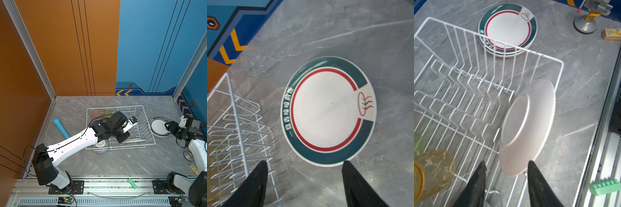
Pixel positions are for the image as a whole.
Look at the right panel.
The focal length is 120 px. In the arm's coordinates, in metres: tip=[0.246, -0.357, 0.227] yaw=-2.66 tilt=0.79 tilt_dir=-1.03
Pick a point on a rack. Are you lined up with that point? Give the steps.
Rack: at (453, 90)
Where the gripper would land if lowered straight down: (509, 156)
Offset right in the image ≈ -0.169 m
Offset up in the image ≈ 0.162 m
Image right, in the arm's axes = (cos(yaw), sin(yaw)) = (cos(-2.66), sin(-2.66)) = (-0.886, -0.463)
Image up, in the arm's axes = (-sin(yaw), cos(yaw)) = (0.463, -0.886)
Move = offset right × image right + offset up × image up = -0.169 × (-0.886, -0.463) + 0.162 × (0.463, -0.886) = (0.225, -0.065) m
New position = tip + move = (0.246, -0.357) + (0.225, -0.065) = (0.471, -0.422) m
Distance to move = √(0.225² + (-0.065)²) = 0.234 m
Lined up (within 0.02 m)? 0.234 ≥ 0.02, so no
